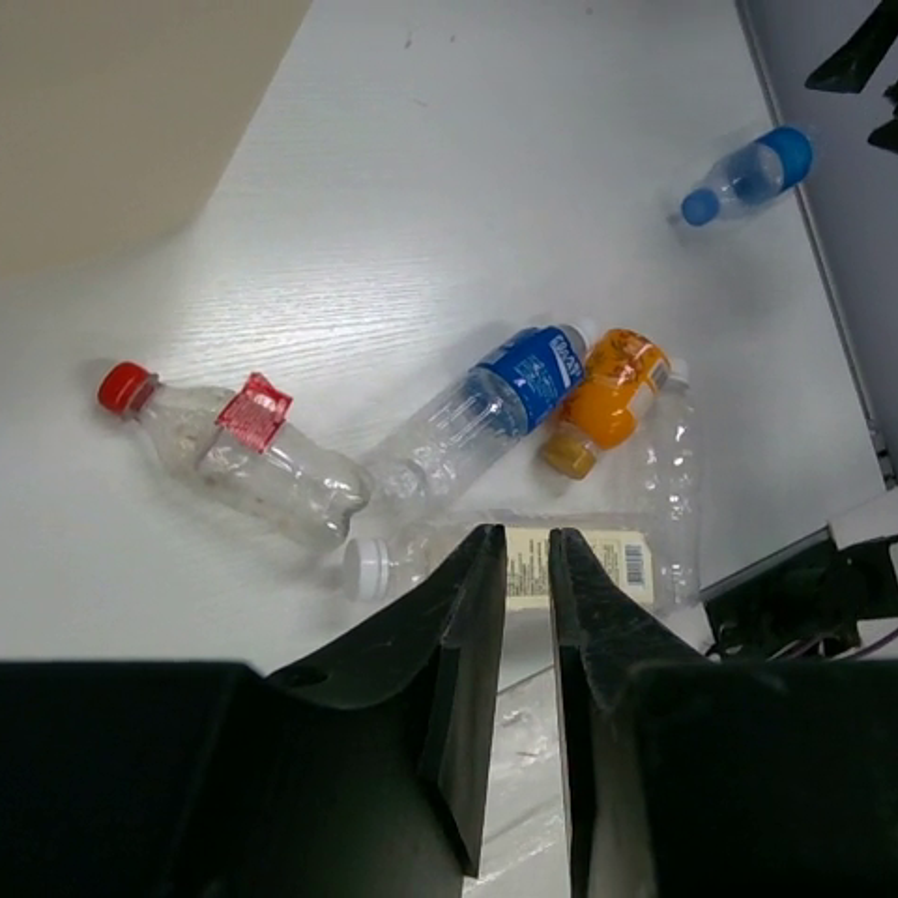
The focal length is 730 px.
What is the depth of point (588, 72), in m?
0.689
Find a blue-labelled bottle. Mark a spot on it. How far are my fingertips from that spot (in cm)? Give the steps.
Where the fingertips would meet: pixel (524, 539), depth ≈ 14.9 cm
Blue-labelled bottle: pixel (762, 169), depth ≈ 68.6 cm
Forward = object depth − fingertip depth = 68.6 − 14.9 = 53.7 cm
Right of the fingertips ≈ 20.3 cm
Down from the fingertips ≈ -28.9 cm
Distance = √(forward² + right² + down²) = √(53.7² + 20.3² + (-28.9)²) = 64.3 cm
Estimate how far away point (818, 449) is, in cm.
78.5
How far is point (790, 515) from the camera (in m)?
0.741
